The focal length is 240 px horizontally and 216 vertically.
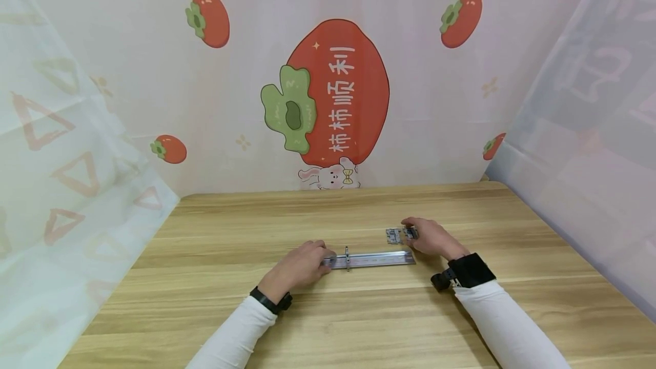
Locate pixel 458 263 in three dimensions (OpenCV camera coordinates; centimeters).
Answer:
(21.7, 15.3, 41.9)

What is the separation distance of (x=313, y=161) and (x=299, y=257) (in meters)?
0.337

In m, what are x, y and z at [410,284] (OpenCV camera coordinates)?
(0.155, 0.226, 0.489)

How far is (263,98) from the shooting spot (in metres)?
0.548

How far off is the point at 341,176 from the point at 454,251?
0.395m

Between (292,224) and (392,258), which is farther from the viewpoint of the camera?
(292,224)

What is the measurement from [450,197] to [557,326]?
1.238 feet

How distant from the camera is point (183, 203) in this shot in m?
0.711

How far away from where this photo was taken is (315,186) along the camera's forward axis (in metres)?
0.761

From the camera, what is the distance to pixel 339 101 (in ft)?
1.928

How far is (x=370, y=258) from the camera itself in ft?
1.766

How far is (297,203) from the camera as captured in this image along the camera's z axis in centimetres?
70.5

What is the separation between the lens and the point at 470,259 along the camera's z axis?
16.44 inches

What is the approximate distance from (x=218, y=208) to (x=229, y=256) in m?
0.192

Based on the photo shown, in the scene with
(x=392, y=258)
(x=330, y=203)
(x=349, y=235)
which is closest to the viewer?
(x=392, y=258)

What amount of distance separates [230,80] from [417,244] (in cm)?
55.6

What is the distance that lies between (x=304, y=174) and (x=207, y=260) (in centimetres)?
34.1

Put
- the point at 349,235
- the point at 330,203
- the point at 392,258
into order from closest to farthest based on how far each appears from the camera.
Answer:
1. the point at 392,258
2. the point at 349,235
3. the point at 330,203

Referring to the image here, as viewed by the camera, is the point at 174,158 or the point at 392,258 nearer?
the point at 392,258

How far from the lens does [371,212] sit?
2.196 ft

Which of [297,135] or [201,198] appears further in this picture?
[201,198]

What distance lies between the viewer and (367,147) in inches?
25.42

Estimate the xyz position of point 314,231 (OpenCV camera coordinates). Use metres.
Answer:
(-0.050, 0.135, 0.618)
